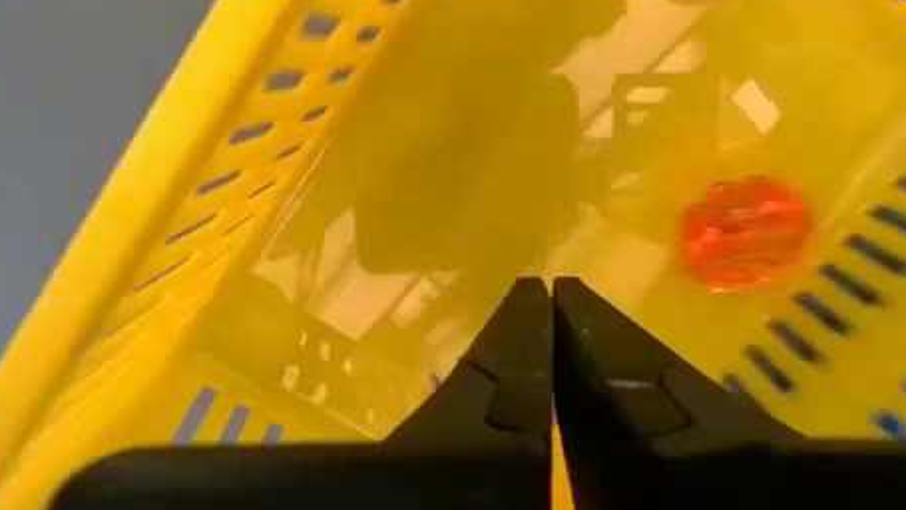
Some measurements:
Q: The orange trinket — how wide is it in reality, in mm? No need to be exact. Digits only.
A: 26
Q: What's the camera's distance to the orange trinket, in mm? No need to be exact. Digits only.
A: 119
Q: Can you tell how far the yellow basket is from the camera, in mm? No need to be exact. Digits only.
A: 111
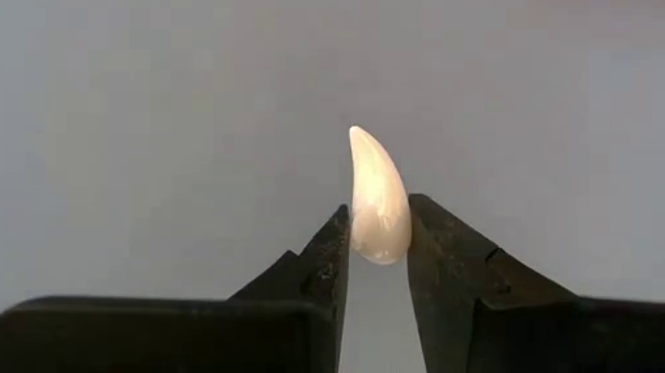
Q: The white fang — how wide is it in reality, in mm? No need to be exact. Digits only.
A: 14
Q: What's the camera's distance to the white fang, in mm? No need to be exact. Digits only.
A: 109
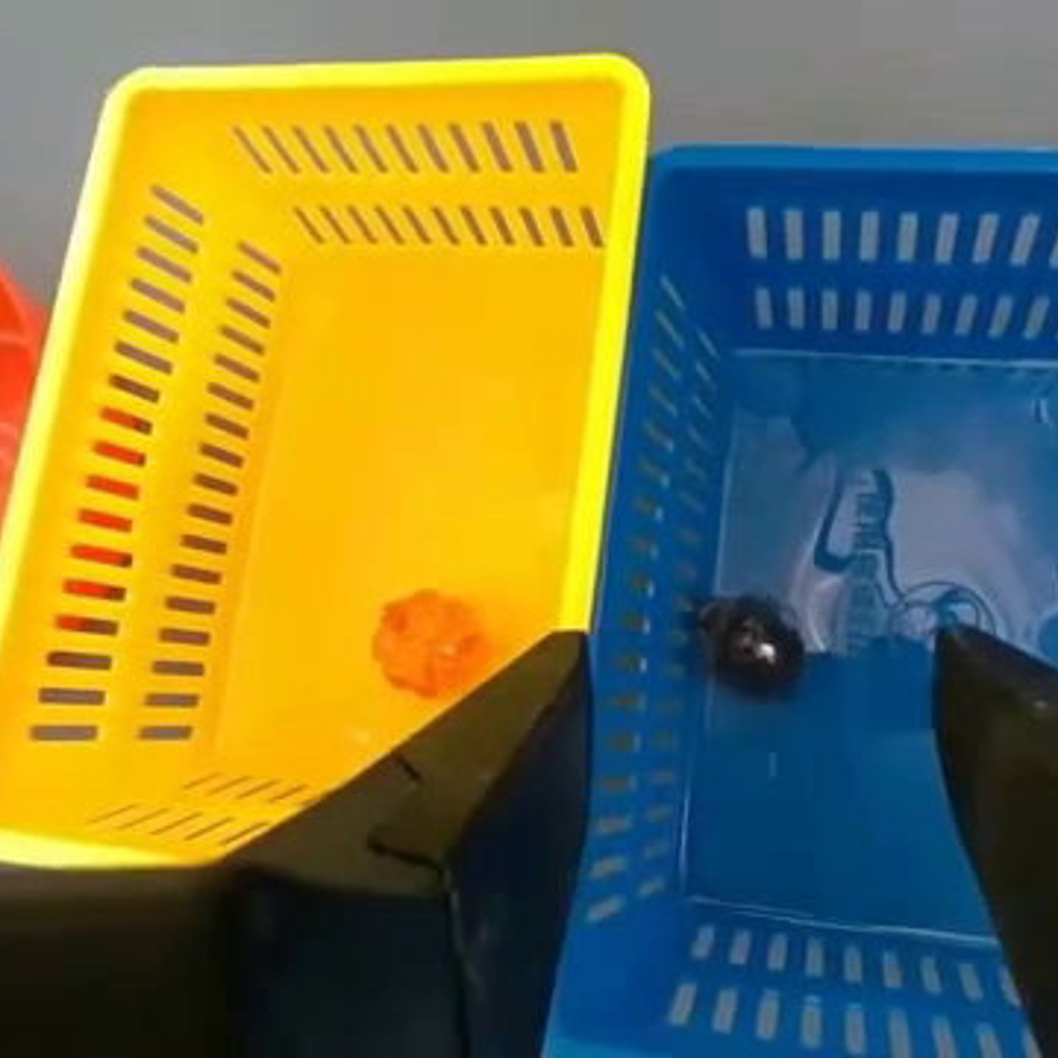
Q: The dark trinket — how wide is it in reality, in mm? No need to be exact. Digits only.
A: 19
Q: What's the camera's distance to the dark trinket, in mm? No need to be exact. Digits only.
A: 191
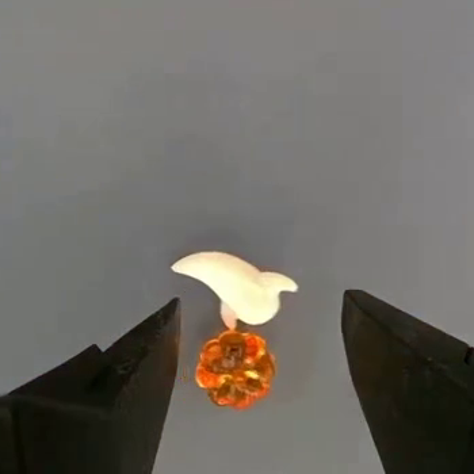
Q: The orange pumpkin — how wide is it in reality, in mm? No need to be exact. Digits only.
A: 22
Q: What's the camera's distance to the white ghost, in mm? No need to be exact. Digits only.
A: 122
